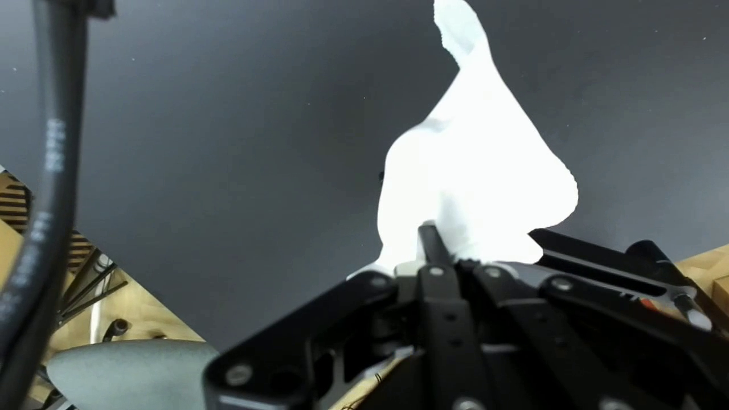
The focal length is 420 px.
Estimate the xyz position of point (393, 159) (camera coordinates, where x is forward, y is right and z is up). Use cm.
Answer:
(18.2, 1.2, 2.1)

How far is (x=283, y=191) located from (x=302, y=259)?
0.381 feet

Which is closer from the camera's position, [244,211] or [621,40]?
[621,40]

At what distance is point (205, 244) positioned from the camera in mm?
557

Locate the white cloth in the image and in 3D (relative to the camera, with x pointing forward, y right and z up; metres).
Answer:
(483, 159), at (0.178, 0.050, 0.020)

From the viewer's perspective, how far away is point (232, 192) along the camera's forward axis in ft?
1.679

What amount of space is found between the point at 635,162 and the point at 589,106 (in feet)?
0.370

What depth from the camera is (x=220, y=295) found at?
0.613 metres

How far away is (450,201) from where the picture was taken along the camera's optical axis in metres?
0.180

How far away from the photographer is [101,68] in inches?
16.50

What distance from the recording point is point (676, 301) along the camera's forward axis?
306 millimetres

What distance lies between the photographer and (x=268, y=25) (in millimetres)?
404

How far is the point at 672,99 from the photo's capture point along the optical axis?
0.480 m

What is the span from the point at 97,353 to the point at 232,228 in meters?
1.132

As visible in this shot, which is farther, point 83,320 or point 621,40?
point 83,320

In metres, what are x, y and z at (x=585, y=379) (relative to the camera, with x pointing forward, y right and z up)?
(0.076, 0.040, -0.031)

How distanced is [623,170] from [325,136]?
380mm

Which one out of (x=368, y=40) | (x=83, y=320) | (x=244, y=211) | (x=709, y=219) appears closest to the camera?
(x=368, y=40)
